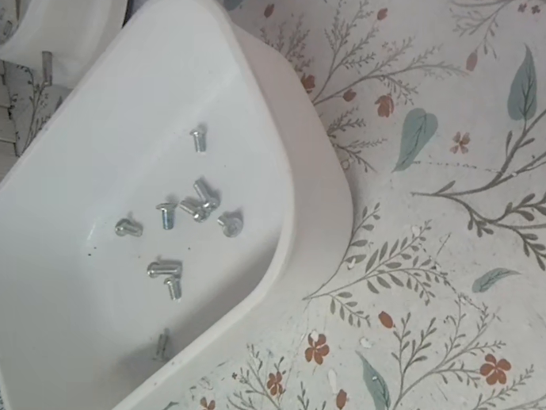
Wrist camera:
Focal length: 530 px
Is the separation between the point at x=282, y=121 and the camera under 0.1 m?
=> no
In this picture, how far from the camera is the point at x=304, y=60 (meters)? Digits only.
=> 0.322
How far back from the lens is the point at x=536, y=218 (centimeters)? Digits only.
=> 21.9
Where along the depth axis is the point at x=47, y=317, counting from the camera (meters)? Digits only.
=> 0.412
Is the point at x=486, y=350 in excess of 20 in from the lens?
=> no
